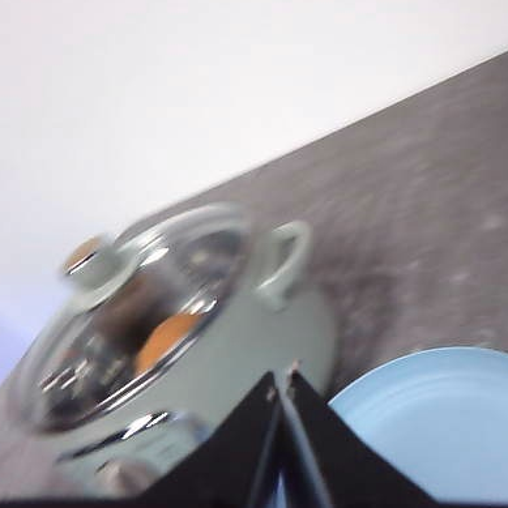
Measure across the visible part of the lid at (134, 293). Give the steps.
Physical size ≈ 22.0 cm
Edges: (30, 424), (204, 206)
Size in the image = √((204 − 30)² + (424 − 206)²) = 279 px
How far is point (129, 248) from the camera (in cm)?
48.5
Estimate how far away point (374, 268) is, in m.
0.56
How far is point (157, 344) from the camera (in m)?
0.46
